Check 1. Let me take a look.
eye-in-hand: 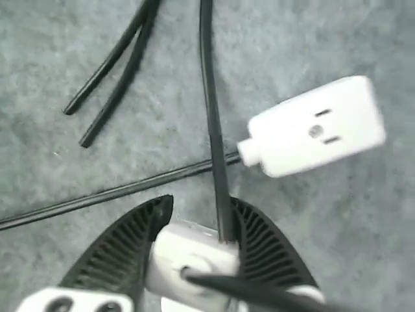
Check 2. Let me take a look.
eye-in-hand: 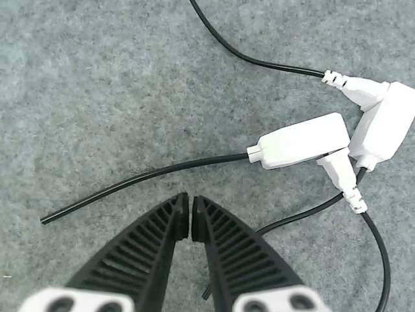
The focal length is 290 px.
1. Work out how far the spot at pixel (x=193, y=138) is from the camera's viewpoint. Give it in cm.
roughly 18.3 centimeters
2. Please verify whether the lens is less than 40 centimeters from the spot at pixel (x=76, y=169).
yes
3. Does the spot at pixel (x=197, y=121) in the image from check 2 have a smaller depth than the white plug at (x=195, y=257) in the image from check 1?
no
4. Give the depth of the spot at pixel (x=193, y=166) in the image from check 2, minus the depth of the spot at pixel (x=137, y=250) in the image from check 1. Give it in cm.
8.4 centimeters
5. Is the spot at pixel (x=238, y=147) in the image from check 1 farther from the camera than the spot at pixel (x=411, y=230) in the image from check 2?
no
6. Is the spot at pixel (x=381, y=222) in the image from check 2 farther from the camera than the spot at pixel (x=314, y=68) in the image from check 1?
yes
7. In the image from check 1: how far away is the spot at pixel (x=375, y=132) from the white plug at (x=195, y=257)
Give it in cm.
roughly 9.4 centimeters
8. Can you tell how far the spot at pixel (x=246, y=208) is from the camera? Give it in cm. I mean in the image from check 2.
roughly 17.8 centimeters
